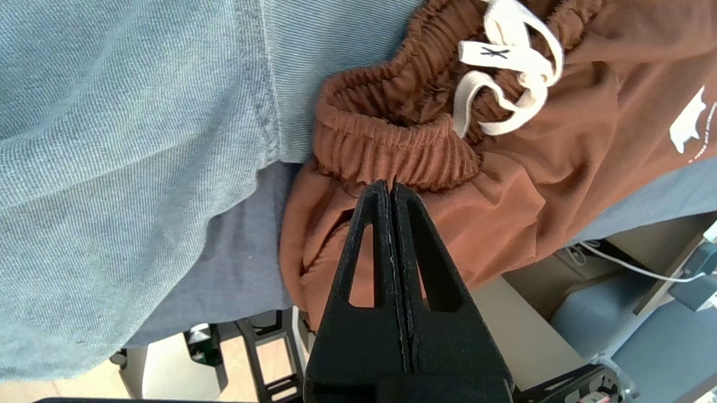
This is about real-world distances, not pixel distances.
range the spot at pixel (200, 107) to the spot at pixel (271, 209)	75mm
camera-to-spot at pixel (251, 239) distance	228mm
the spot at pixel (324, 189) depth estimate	186mm
